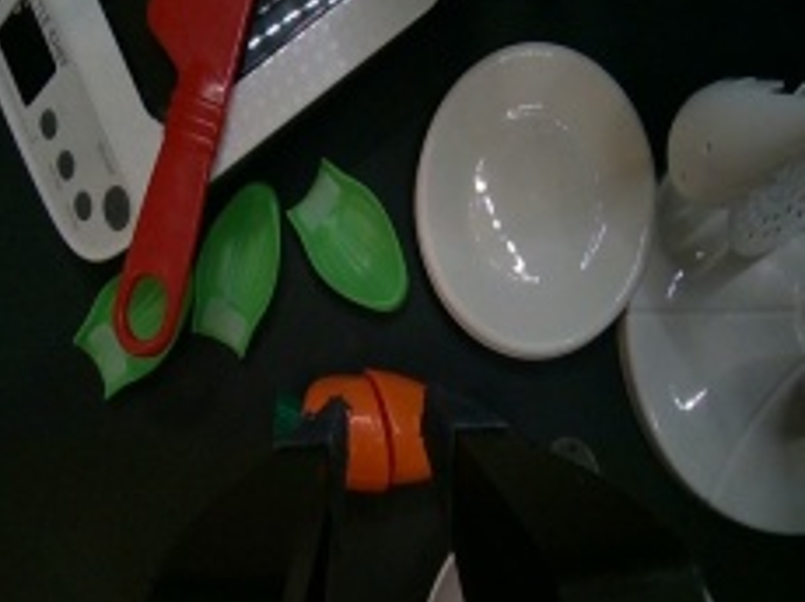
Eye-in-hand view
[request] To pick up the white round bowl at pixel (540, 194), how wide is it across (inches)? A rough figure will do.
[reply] about 4 in
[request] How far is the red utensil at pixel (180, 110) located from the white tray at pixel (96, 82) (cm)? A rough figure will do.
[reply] about 4 cm
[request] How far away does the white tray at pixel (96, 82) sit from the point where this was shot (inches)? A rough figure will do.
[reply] about 9 in
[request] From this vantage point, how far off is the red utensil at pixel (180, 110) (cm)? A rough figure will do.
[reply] about 21 cm
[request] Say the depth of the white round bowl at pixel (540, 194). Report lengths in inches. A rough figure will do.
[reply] about 9 in
